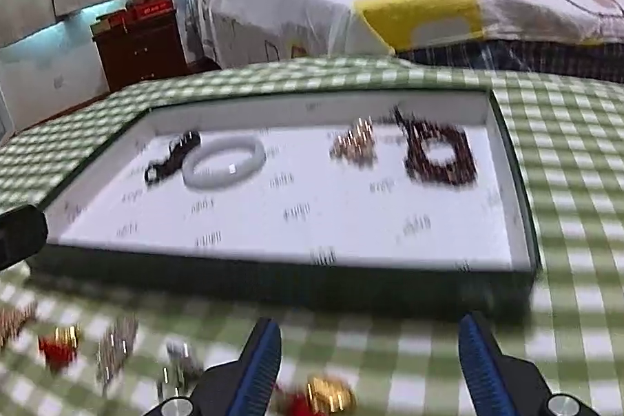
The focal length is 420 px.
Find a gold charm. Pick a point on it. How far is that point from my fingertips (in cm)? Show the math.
Where the fingertips would meet: pixel (370, 339), depth ≈ 12.9 cm
Gold charm: pixel (329, 394), depth ≈ 15.9 cm
Ahead = object depth - fingertip depth = 15.9 - 12.9 = 3.0 cm
Right of the fingertips ≈ -1.6 cm
Down from the fingertips ≈ 3.2 cm
Straight-line distance = √(ahead² + right² + down²) = √(3.0² + (-1.6)² + 3.2²) = 4.7 cm
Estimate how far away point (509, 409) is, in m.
0.078
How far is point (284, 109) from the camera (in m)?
0.362
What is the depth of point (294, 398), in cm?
15.5
